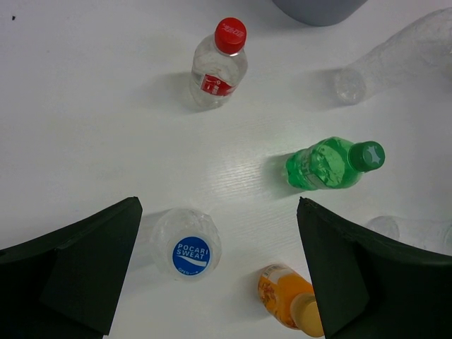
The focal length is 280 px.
In a pixel editor, which arrow, right or left, would you hold to drag a marker placed on the red-capped bottle located at 220,63 over to the green bottle located at 333,164?
(A) left (B) right
B

Seen from the camera, in which direction would pushing the green bottle located at 333,164 sideways never bring it nearer to the red-capped bottle located at 220,63: right or left?
(A) right (B) left
A

